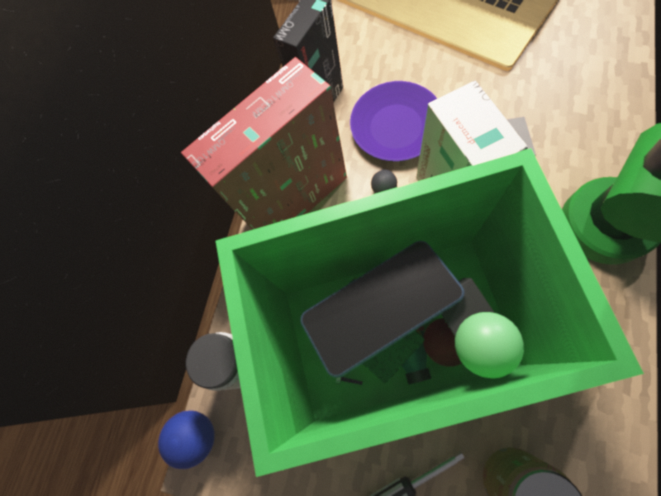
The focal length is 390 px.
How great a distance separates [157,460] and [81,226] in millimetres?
776

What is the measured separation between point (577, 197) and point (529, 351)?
0.727ft

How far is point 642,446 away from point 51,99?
954 mm

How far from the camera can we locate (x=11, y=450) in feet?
3.934

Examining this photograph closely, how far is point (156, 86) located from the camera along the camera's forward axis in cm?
85.9

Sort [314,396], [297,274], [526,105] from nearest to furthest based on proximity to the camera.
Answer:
[297,274], [314,396], [526,105]

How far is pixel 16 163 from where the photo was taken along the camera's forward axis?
0.590m

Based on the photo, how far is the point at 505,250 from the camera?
1.454 ft

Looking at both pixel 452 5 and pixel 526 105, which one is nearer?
pixel 526 105

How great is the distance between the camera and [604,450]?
18.17 inches

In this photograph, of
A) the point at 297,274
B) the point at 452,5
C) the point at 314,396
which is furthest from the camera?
the point at 452,5

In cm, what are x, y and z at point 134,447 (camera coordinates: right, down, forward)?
(-58.0, 58.9, 115.5)

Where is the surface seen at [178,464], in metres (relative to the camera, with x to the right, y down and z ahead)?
(-0.181, 0.257, 0.465)

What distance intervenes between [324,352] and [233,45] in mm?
1070

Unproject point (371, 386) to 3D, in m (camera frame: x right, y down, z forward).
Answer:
(0.054, 0.182, 0.513)

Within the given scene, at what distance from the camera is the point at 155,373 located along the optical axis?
1.047 m

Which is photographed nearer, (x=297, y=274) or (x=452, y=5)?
(x=297, y=274)

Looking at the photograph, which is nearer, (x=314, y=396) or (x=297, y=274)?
(x=297, y=274)

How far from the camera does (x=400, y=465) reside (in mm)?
484

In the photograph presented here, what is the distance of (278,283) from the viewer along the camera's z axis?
19.84 inches

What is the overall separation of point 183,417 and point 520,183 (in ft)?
1.523

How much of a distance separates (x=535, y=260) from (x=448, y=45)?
450 millimetres

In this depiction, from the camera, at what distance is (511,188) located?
1.257 ft
